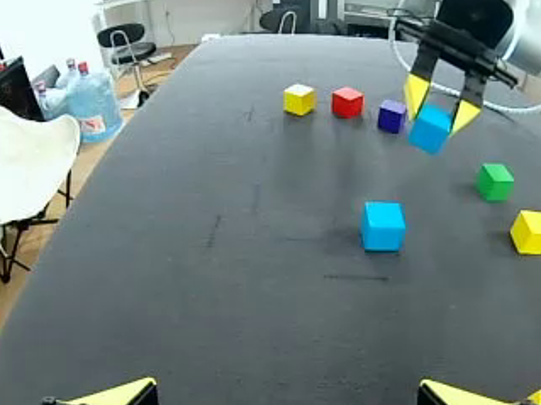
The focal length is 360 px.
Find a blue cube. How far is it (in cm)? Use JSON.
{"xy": [384, 221], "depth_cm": 28.4}
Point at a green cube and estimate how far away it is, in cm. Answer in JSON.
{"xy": [494, 178], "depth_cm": 32.2}
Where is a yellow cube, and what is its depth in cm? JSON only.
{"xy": [531, 231], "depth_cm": 27.5}
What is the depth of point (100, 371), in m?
0.232
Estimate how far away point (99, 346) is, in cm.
24.6
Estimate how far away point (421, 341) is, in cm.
24.6
